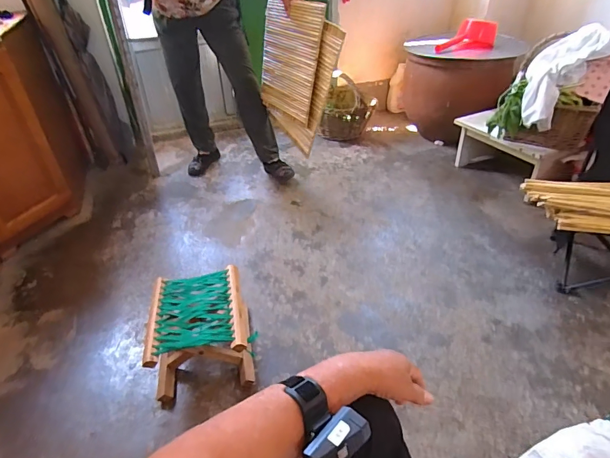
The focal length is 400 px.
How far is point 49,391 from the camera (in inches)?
40.58

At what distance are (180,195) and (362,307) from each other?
1010mm

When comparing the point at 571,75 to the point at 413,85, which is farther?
the point at 413,85

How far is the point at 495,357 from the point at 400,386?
717 mm

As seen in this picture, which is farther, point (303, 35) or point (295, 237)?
point (295, 237)

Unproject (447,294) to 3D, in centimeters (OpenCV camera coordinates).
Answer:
(44.3, 20.3, 125.0)

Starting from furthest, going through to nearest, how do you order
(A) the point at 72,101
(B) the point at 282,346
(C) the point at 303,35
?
(A) the point at 72,101
(C) the point at 303,35
(B) the point at 282,346

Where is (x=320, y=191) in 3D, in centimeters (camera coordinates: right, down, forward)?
(6.7, -16.2, 171.8)

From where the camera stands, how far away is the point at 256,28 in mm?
1532

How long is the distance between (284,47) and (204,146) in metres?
0.689

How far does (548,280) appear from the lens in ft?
4.147

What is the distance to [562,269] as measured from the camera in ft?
4.149

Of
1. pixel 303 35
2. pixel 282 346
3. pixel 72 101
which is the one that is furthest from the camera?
pixel 72 101

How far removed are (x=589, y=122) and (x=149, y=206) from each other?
1.691 metres

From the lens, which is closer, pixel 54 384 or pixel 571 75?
pixel 54 384

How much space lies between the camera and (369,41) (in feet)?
7.059

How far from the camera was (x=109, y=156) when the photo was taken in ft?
6.588

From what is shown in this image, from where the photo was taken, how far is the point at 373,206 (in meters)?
1.619

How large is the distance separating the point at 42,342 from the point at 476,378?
121.8cm

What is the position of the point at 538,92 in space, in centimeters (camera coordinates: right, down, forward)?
(77.3, -45.4, 133.3)

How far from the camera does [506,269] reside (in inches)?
51.81

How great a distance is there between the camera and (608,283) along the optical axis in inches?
46.23

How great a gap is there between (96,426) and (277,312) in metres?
0.539
